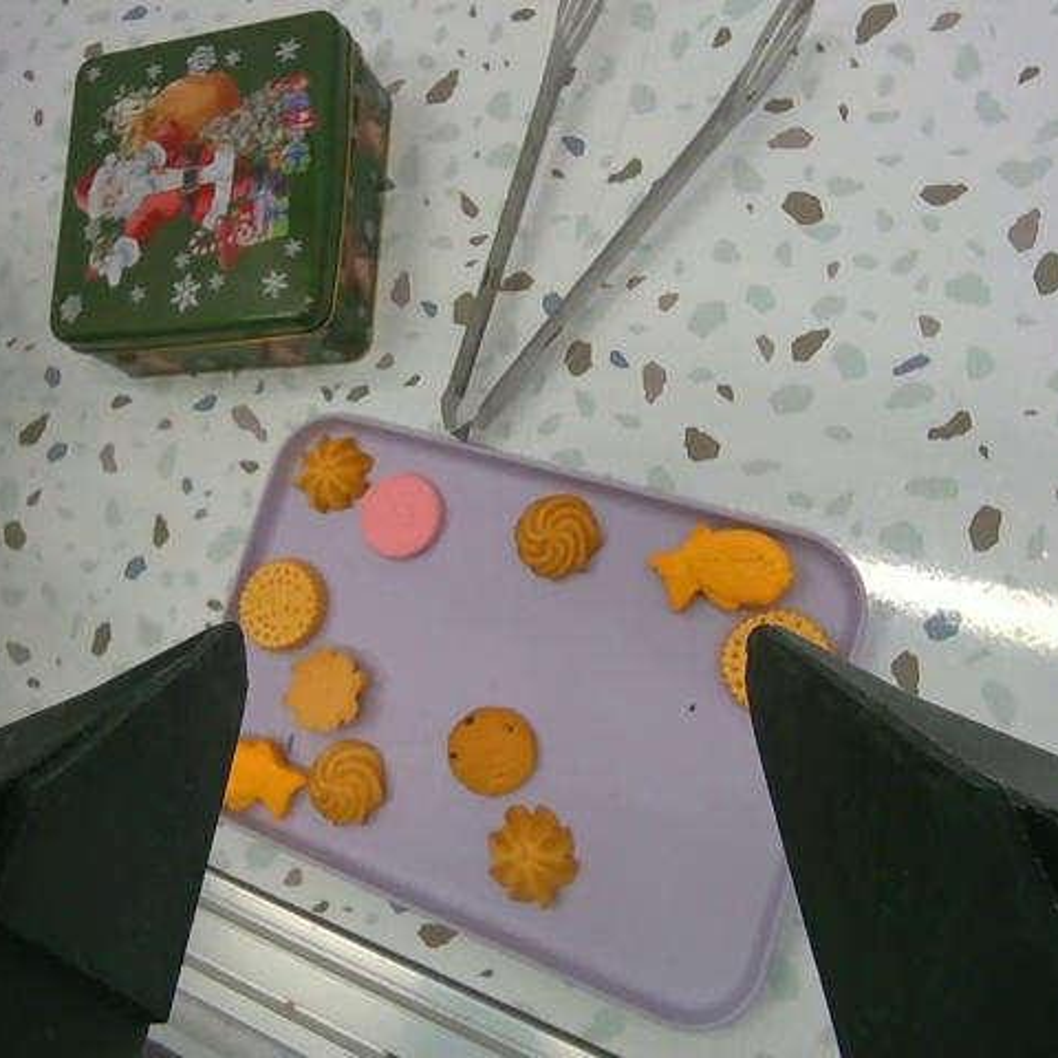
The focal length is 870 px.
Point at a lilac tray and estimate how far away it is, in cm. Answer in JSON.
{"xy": [664, 924], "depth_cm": 38.0}
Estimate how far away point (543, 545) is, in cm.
41.4
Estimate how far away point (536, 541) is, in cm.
41.6
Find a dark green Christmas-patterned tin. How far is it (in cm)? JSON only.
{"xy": [228, 153], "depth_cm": 44.7}
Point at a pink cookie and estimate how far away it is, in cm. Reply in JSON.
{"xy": [404, 508], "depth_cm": 44.6}
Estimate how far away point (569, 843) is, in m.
0.40
